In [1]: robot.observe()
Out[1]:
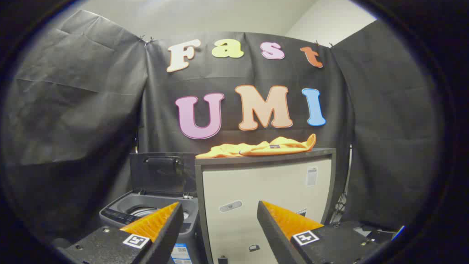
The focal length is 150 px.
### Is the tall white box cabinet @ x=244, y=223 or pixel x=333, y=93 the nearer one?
The tall white box cabinet @ x=244, y=223 is in front.

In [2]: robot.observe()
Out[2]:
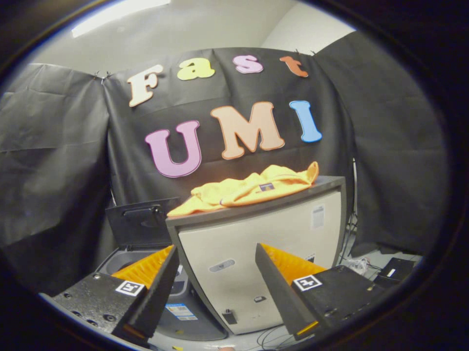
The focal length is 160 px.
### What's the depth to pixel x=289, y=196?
Close to 285 mm.

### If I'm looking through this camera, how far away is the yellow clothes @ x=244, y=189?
It's about 298 mm away.

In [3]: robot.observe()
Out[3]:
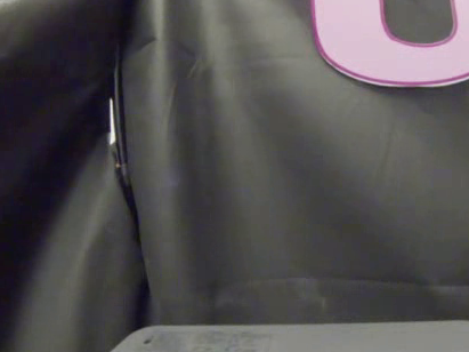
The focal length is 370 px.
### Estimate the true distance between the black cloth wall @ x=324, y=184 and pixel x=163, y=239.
Approximately 213 mm.

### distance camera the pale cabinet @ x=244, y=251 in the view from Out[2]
Estimated at 269 mm.

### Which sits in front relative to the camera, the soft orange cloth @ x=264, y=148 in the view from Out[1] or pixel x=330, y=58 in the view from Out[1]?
Looks like the soft orange cloth @ x=264, y=148 in the view from Out[1].

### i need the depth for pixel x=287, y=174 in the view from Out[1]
Looks like 336 mm.

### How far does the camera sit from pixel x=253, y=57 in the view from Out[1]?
916 mm or so.

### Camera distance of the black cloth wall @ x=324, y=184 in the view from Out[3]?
Depth: 460 mm.

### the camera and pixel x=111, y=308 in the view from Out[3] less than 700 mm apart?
Yes.

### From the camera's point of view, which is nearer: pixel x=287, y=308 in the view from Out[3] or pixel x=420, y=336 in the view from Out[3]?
Pixel x=420, y=336 in the view from Out[3] is closer.

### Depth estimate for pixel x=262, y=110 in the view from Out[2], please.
Close to 753 mm.

